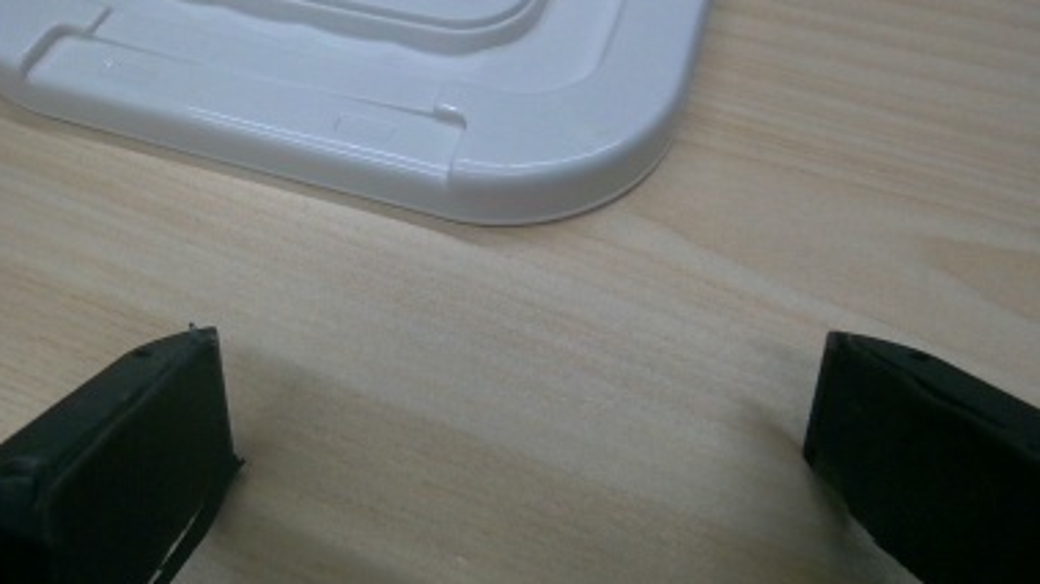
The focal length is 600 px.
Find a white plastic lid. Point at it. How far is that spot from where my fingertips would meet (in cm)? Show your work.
Where the fingertips would meet: at (509, 344), depth ~ 11.2 cm
White plastic lid: at (470, 100), depth ~ 11.6 cm
Ahead = object depth - fingertip depth = 11.6 - 11.2 = 0.4 cm
Right of the fingertips ~ -0.7 cm
Down from the fingertips ~ -4.7 cm
Distance = sqrt(ahead**2 + right**2 + down**2) = sqrt(0.4**2 + (-0.7)**2 + (-4.7)**2) = 4.8 cm
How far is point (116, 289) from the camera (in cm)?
11.2
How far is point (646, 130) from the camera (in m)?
0.113
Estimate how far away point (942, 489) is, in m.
0.065
